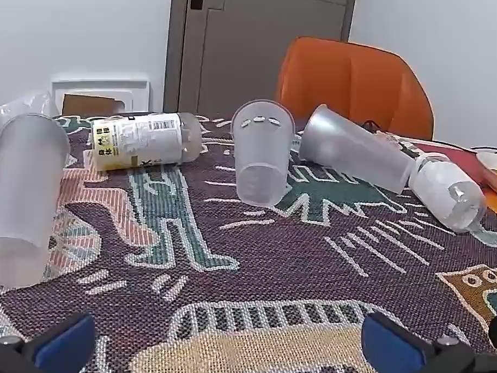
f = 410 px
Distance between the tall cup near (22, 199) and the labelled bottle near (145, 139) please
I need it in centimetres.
approximately 18.7 cm
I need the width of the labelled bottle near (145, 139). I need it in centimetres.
approximately 6.0 cm
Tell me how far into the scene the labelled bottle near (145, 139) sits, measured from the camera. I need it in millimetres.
approximately 460 mm
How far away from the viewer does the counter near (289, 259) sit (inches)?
approximately 14.6 in
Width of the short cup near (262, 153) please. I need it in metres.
approximately 0.064 m
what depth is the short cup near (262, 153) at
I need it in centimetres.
approximately 44.1 cm
